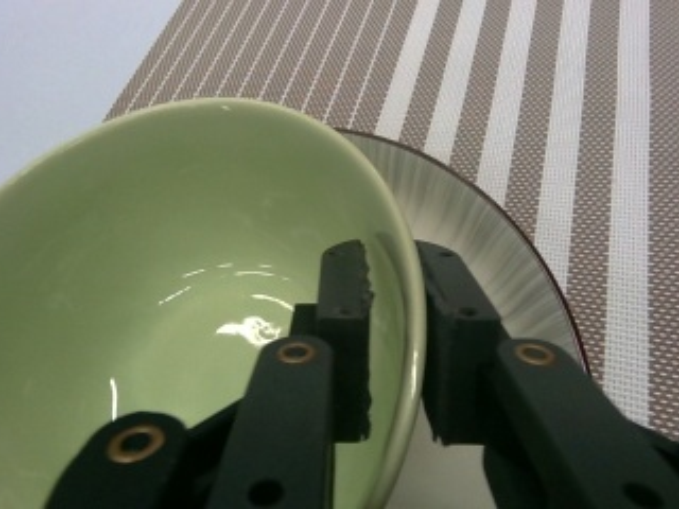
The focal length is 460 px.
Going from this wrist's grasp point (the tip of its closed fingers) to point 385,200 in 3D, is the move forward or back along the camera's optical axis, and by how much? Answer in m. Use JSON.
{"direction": "back", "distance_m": 0.031}

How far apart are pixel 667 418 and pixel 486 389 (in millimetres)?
86

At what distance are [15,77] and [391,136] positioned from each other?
0.843 feet

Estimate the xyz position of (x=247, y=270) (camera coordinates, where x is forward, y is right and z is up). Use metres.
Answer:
(0.153, -0.030, -0.005)

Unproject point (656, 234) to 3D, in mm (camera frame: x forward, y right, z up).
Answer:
(147, 103, 6)

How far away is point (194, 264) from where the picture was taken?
5.74 inches

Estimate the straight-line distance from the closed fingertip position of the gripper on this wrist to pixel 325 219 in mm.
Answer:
22

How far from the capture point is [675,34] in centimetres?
18.3

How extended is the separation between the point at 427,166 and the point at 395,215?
66 mm

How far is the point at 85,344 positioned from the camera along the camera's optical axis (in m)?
0.13

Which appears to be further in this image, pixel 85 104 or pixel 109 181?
pixel 85 104

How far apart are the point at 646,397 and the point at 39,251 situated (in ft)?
0.53

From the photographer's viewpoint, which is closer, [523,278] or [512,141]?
[523,278]

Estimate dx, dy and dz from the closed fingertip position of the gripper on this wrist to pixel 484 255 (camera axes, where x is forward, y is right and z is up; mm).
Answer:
(20, 31, 8)

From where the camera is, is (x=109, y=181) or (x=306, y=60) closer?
(x=109, y=181)

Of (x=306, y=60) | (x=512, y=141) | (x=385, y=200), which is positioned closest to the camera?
(x=385, y=200)

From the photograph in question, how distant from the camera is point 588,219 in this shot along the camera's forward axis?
0.15 m

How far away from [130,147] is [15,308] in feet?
0.15

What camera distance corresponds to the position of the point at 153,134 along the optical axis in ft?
0.35

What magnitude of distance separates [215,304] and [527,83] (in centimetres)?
15.2

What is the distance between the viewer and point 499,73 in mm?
196

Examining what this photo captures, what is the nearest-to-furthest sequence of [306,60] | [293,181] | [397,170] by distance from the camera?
[293,181]
[397,170]
[306,60]

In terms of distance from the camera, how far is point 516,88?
0.19 m

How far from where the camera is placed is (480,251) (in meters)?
0.13

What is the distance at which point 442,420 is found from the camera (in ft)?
0.25

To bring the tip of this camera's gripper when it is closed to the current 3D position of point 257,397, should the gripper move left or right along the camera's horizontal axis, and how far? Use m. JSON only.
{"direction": "left", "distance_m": 0.021}

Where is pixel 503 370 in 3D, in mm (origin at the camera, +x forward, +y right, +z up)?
(67, 24, -17)
